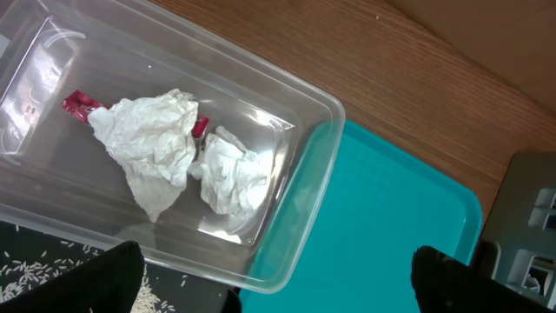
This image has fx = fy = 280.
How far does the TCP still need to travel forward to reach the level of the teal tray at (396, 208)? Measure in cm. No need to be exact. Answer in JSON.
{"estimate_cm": 26}
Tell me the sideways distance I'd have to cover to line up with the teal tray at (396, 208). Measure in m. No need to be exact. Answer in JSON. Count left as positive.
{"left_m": -0.17}
